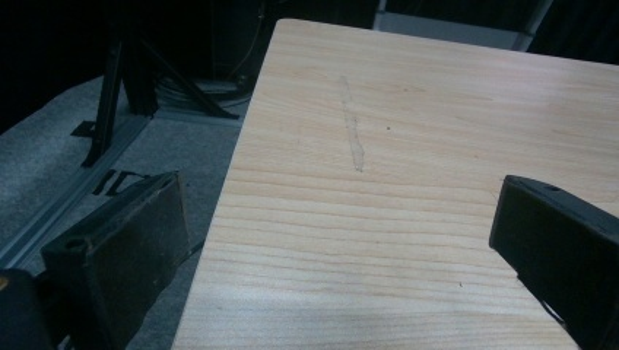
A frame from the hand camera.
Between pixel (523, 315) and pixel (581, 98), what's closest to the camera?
pixel (523, 315)
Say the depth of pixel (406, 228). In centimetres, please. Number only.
17.2
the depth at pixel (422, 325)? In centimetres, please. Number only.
13.1
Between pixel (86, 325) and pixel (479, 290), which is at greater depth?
pixel (479, 290)
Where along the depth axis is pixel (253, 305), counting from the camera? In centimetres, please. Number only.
12.9
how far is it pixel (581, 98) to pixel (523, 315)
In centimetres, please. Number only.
34.7
